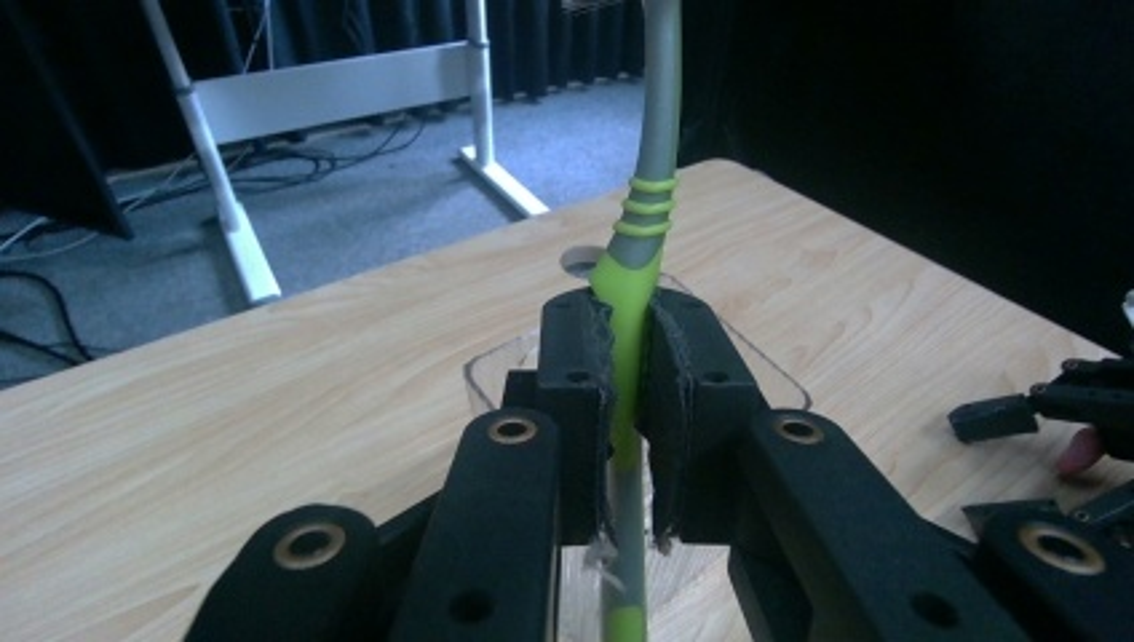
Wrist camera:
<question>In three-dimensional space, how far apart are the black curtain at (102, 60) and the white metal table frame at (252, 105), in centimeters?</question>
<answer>57.3 cm</answer>
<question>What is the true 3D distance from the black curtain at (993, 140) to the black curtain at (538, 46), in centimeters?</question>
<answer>166.0 cm</answer>
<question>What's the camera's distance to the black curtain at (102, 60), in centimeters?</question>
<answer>156.5 cm</answer>
